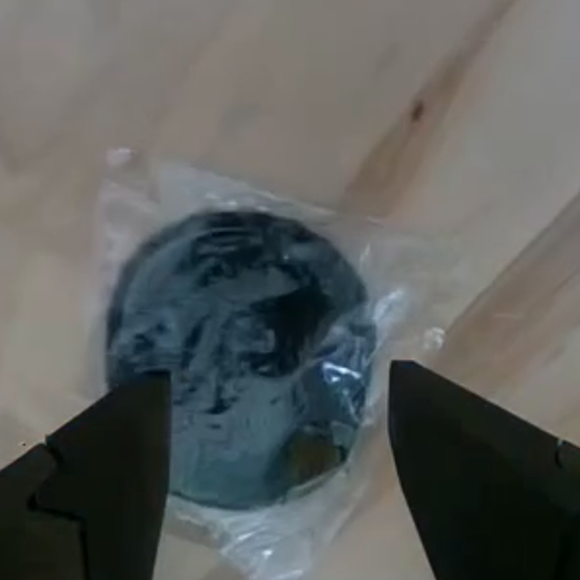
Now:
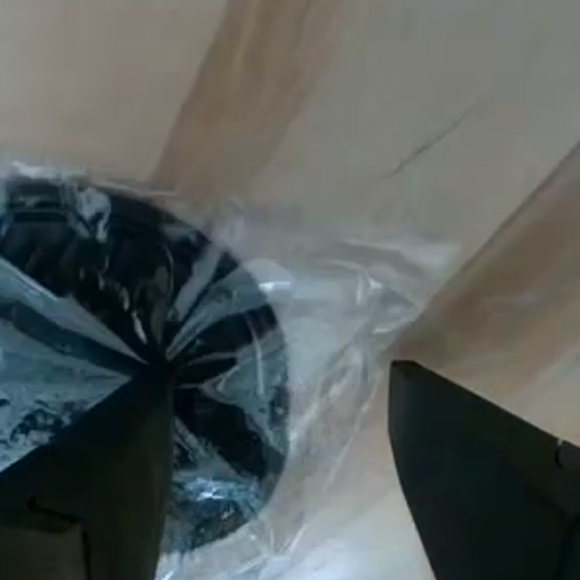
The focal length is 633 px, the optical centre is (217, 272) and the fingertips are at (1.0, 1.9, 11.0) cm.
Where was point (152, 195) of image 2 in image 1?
[329, 217]
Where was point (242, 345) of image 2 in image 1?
[347, 332]
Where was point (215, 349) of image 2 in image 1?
[333, 332]
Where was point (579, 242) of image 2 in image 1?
[544, 284]
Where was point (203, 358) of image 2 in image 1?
[326, 338]
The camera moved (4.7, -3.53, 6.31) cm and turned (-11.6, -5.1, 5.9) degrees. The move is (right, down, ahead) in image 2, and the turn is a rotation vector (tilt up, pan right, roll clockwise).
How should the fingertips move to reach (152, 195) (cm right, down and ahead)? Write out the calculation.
Same point in image 1: (329, 217)
Lens distortion: small
Without the rotation = (329, 217) rotated by (11.6, 5.1, -5.9) degrees = (381, 66)
Shift in x = 381 - 152 = 229 px
Pixels from centre = 381 - 217 = 164 px
Depth = (focal length * move right - pixels from centre * move ahead) / shift = (633 * 4.7 - 164 * 6.31) / 229 = (2975.1 - 1034.84) / 229 = 1940.26 / 229 = 8.5 cm
Right of the camera = (x - centre x) * depth / focal length = (152 - 217) * 8.5 / 633 = -0.9 cm
Down from the camera = (y - centre y) * depth / focal length = (195 - 272) * 8.5 / 633 = -1.0 cm
Offset = (right, down, depth) - fingertips = (-0.9, -1.0, 8.5) - (1.0, 1.9, 11.0) = (-1.9, -2.9, -2.5) cm
Between the fingers? no
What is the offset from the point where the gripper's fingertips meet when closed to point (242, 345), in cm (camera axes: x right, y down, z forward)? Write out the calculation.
Same point in image 1: (347, 332)
Lens distortion: small
Without the rotation = (347, 332) rotated by (11.6, 5.1, -5.9) degrees = (407, 186)
Shift in x = 407 - 242 = 165 px
Pixels from centre = 407 - 217 = 190 px
Depth = (focal length * move right - pixels from centre * move ahead) / shift = (633 * 4.7 - 190 * 6.31) / 165 = (2975.1 - 1198.9) / 165 = 1776.2 / 165 = 10.8 cm
Right of the camera = (x - centre x) * depth / focal length = (242 - 217) * 10.8 / 633 = 0.4 cm
Down from the camera = (y - centre y) * depth / focal length = (345 - 272) * 10.8 / 633 = 1.2 cm
Offset = (right, down, depth) - fingertips = (0.4, 1.2, 10.8) - (1.0, 1.9, 11.0) = (-0.6, -0.7, -0.2) cm
Between the fingers? yes
